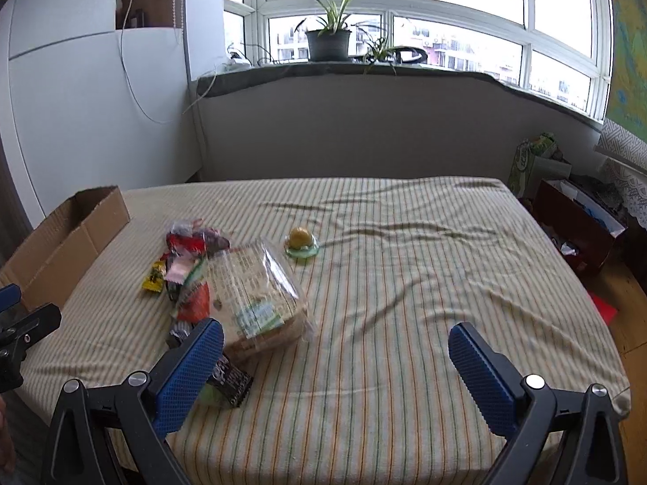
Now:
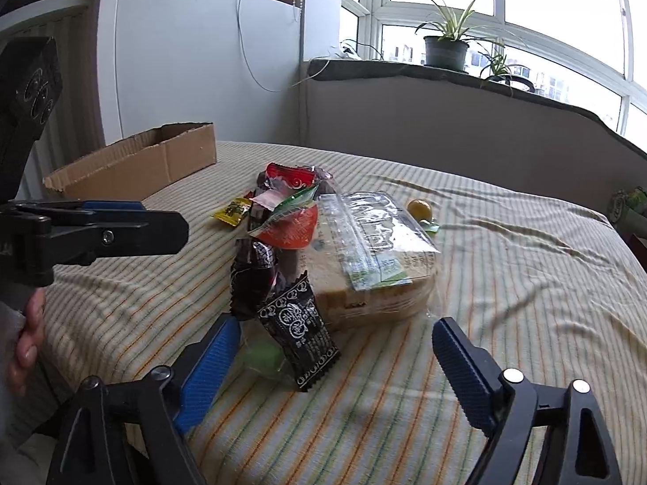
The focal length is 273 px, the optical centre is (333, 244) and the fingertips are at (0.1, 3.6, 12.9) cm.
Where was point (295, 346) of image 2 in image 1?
[220, 384]
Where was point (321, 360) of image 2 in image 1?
[241, 385]
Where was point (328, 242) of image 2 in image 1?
[224, 303]
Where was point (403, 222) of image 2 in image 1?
[275, 271]
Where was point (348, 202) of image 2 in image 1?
[234, 260]
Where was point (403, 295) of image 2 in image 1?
[280, 332]
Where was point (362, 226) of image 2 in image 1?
[246, 282]
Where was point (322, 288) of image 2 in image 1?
[226, 340]
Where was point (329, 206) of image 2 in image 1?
[221, 266]
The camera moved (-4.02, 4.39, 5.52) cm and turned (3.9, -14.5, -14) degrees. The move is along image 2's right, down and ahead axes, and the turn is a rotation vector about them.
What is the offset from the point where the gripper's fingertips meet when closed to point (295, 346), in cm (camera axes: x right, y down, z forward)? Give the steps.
In image 1: (220, 384)
Lens distortion: too large to triangulate
Depth ≈ 10.5 cm
Right of the camera ≈ -1.5 cm
Down from the camera ≈ 4.2 cm
Offset = (right, down, depth) − fingertips = (-1.5, 4.2, 10.5) − (0.1, 3.6, 12.9) = (-1.6, 0.6, -2.4) cm
Would closing now pinch that exact spot? yes
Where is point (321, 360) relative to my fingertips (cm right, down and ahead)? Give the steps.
In image 1: (241, 385)
Lens distortion: too large to triangulate
Depth ≈ 11.4 cm
Right of the camera ≈ -0.6 cm
Down from the camera ≈ 5.2 cm
Offset = (right, down, depth) − fingertips = (-0.6, 5.2, 11.4) − (0.1, 3.6, 12.9) = (-0.7, 1.6, -1.5) cm
Would closing now pinch that exact spot? maybe
